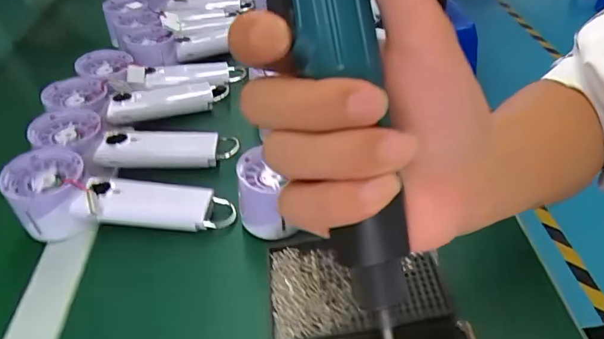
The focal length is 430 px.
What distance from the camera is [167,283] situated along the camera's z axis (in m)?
0.421

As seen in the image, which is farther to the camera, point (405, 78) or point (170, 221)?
point (170, 221)

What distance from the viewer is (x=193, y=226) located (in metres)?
0.413

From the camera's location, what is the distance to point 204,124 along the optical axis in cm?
56.7

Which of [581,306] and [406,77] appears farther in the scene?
[581,306]

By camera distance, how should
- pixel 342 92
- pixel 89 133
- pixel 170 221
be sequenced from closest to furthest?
pixel 342 92 → pixel 170 221 → pixel 89 133

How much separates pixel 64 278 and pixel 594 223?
534mm

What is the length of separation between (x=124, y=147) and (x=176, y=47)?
8.04 inches

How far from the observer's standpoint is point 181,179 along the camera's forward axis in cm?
48.6

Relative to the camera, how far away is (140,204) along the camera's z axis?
16.57 inches

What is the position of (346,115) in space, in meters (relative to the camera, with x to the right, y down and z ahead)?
(0.016, -0.019, 0.147)

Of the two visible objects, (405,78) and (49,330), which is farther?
(49,330)

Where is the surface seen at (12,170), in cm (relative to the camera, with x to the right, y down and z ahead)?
(-25.5, 0.0, 42.0)

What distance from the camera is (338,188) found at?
0.150 metres

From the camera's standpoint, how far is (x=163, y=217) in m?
0.419

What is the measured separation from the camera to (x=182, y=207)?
0.420 meters

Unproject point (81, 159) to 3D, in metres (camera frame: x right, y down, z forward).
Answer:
(-0.205, -0.011, 0.436)

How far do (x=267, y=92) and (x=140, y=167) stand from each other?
354 millimetres

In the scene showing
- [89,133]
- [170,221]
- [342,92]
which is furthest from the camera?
[89,133]

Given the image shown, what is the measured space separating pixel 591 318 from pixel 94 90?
2.005ft

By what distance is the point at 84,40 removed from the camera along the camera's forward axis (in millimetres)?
1664

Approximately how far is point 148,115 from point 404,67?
440 millimetres

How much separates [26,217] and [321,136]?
366 mm
